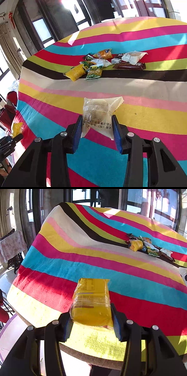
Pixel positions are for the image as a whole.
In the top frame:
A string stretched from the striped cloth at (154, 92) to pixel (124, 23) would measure 32.1 centimetres.
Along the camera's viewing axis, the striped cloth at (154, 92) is 15.3 centimetres out.
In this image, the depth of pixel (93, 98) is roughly 20.9 centimetres.
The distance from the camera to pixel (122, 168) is 8.4 centimetres.
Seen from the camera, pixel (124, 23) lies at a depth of 27.4 centimetres.
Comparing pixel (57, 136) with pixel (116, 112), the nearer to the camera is pixel (57, 136).
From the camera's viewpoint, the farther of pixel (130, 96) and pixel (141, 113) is pixel (130, 96).
